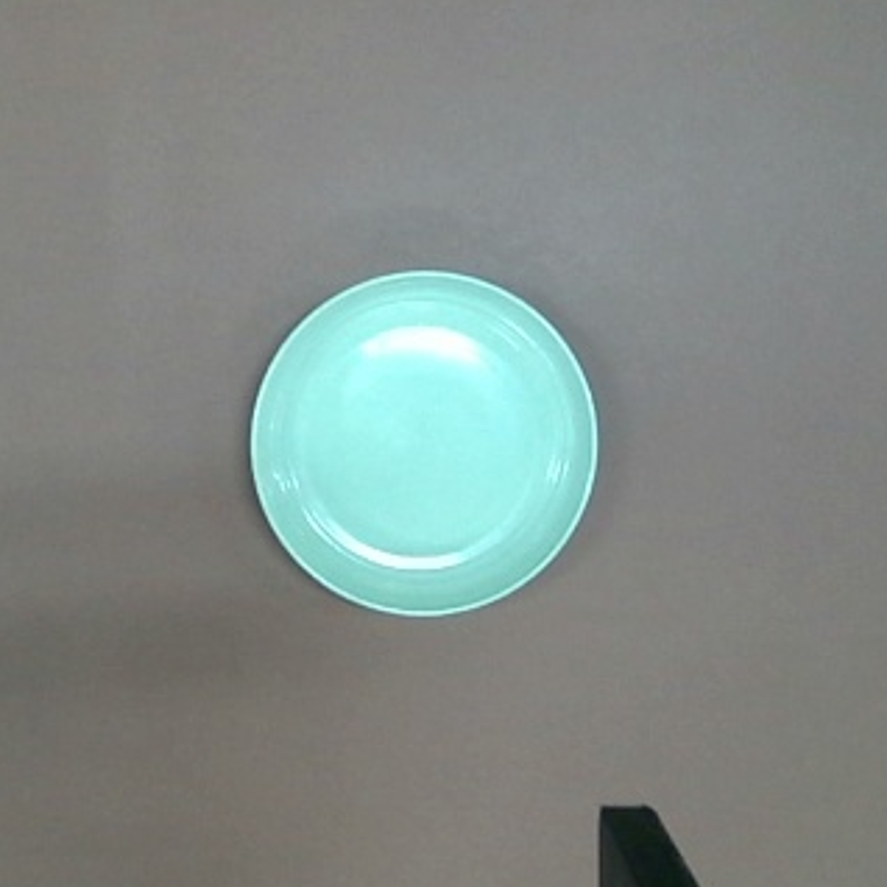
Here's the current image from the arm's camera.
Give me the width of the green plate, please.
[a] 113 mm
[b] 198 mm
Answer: [b]
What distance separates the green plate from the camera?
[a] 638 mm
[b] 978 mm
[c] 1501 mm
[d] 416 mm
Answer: [a]
